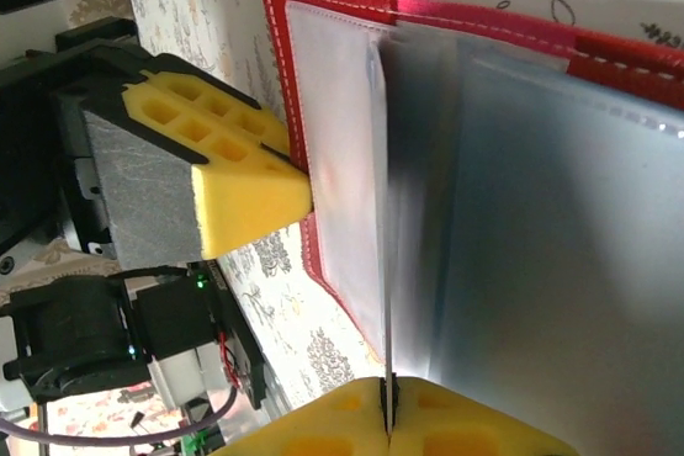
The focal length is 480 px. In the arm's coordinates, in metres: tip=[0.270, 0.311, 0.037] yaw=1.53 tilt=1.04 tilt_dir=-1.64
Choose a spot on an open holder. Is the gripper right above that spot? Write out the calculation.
Open holder: at (674, 61)
Going straight down, the gripper lands at: (480, 359)
Error right in the image: about 0.028 m
Error up in the image: about 0.064 m
Image right, in the arm's axes = (cos(yaw), sin(yaw)) = (cos(1.53), sin(1.53)) = (0.041, 0.999)
Image up, in the arm's axes = (-sin(yaw), cos(yaw)) = (-0.999, 0.041)
Move = error right * image right + error up * image up = 0.028 * (0.041, 0.999) + 0.064 * (-0.999, 0.041) = (-0.063, 0.031) m
Goal = tip + move = (0.270, 0.311) + (-0.063, 0.031) = (0.207, 0.342) m
Length of the move = sqrt((-0.063)^2 + 0.031^2) = 0.070 m
Lined up (within 0.02 m)? 0.070 >= 0.02, so no
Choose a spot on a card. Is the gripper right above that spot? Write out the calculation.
Card: at (576, 233)
Going straight down, the gripper lands at: (480, 359)
Error right in the image: about 0.019 m
Error up in the image: about 0.038 m
Image right, in the arm's axes = (cos(yaw), sin(yaw)) = (cos(1.53), sin(1.53)) = (0.041, 0.999)
Image up, in the arm's axes = (-sin(yaw), cos(yaw)) = (-0.999, 0.041)
Move = error right * image right + error up * image up = 0.019 * (0.041, 0.999) + 0.038 * (-0.999, 0.041) = (-0.037, 0.021) m
Goal = tip + move = (0.270, 0.311) + (-0.037, 0.021) = (0.233, 0.332) m
Length of the move = sqrt((-0.037)^2 + 0.021^2) = 0.043 m
Lined up (within 0.02 m)? 0.043 >= 0.02, so no
